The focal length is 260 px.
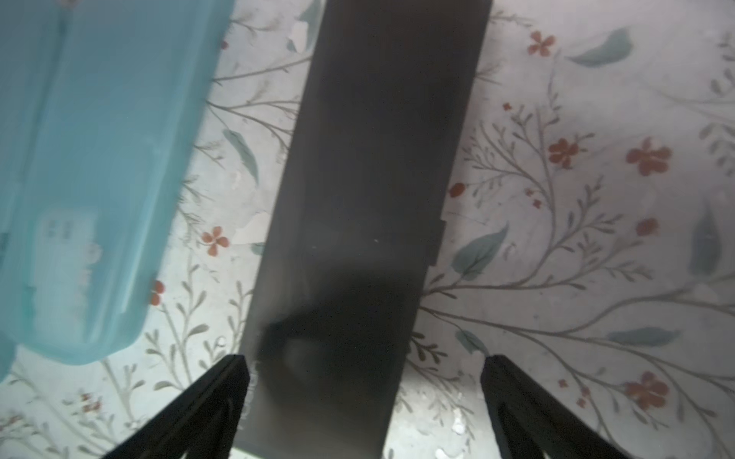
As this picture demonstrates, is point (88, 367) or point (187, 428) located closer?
point (187, 428)

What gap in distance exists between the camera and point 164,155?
0.439 feet

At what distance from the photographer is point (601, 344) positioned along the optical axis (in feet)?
0.381

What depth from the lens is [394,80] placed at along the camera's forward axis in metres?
0.115

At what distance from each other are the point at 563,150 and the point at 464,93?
2.20 inches

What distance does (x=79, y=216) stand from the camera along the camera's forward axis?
0.434 ft

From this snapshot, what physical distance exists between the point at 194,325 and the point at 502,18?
0.220m

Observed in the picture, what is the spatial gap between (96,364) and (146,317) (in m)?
0.040

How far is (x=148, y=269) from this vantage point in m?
0.139

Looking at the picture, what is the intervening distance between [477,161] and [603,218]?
0.202 ft

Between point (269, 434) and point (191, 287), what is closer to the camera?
point (269, 434)

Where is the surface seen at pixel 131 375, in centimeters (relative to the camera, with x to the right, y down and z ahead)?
(-13.1, 7.8, 14.4)

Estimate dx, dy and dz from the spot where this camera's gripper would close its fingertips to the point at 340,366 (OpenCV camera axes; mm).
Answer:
(-10, 3, 10)

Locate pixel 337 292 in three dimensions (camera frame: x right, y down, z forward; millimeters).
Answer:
(-11, 26, 108)

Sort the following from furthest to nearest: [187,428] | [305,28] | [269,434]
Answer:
[305,28], [269,434], [187,428]

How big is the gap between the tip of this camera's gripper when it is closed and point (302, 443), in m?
0.042

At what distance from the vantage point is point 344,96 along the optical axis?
0.117 meters

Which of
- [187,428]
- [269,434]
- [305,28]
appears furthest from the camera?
[305,28]

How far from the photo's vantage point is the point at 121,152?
135 mm

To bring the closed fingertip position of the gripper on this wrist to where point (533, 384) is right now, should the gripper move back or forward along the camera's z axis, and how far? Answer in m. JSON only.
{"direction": "back", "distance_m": 0.018}

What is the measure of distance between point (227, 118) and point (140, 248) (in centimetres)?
7.9

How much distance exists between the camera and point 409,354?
0.415ft

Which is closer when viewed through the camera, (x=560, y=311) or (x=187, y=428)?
(x=187, y=428)

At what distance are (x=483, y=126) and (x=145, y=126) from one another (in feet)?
0.571

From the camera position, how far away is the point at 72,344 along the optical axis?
127mm

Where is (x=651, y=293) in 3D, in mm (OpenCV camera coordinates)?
(129, 28, 115)

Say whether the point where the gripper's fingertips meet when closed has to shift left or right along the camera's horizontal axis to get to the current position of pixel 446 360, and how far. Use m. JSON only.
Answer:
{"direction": "right", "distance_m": 0.039}
